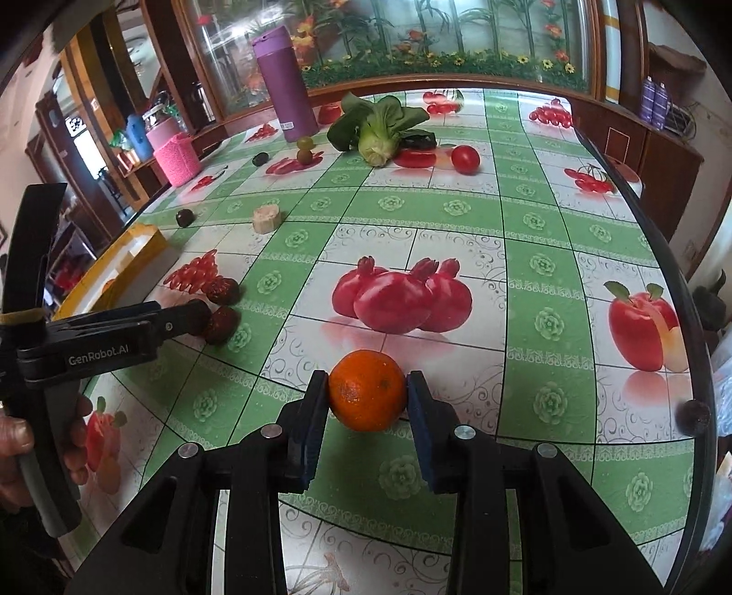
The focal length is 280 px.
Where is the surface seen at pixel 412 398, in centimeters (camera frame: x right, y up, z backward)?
(1.9, -3.5, -10.2)

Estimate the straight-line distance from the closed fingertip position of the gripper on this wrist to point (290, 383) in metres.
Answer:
0.05

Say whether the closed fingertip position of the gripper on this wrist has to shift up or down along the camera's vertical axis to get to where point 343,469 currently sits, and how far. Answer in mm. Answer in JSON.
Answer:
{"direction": "down", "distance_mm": 41}

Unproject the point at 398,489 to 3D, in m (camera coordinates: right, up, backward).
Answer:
(0.016, -0.083, -0.107)

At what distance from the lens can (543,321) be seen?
0.465 feet

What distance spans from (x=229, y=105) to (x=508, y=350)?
166.3cm

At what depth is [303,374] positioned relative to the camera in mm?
154

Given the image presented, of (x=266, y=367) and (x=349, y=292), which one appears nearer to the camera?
(x=266, y=367)

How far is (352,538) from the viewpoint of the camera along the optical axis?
95 mm

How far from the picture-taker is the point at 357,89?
909 millimetres

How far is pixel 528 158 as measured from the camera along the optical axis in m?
0.26

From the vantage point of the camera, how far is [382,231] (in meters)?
0.22

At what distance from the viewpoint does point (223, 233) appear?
0.27 metres

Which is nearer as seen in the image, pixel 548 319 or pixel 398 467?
pixel 398 467

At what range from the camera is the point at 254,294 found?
0.20 meters

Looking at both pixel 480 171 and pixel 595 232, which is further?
pixel 480 171

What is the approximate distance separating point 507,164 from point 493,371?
247 millimetres

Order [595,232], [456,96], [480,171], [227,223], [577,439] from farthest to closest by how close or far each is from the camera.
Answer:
[456,96]
[227,223]
[480,171]
[595,232]
[577,439]

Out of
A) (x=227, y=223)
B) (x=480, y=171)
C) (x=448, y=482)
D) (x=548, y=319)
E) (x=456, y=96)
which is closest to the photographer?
(x=448, y=482)

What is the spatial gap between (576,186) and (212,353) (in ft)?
1.21

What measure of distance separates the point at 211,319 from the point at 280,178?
8.97 inches

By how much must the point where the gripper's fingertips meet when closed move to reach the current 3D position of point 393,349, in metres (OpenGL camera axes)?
(0.015, 0.012, -0.024)

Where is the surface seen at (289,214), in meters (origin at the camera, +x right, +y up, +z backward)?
(-0.072, 0.088, -0.257)

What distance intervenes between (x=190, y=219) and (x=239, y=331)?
9.19 inches

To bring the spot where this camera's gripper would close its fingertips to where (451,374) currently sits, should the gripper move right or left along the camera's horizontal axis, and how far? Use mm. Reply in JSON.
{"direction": "right", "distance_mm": 44}

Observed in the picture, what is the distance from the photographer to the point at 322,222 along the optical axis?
0.24 meters

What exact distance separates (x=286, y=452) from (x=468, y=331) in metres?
0.12
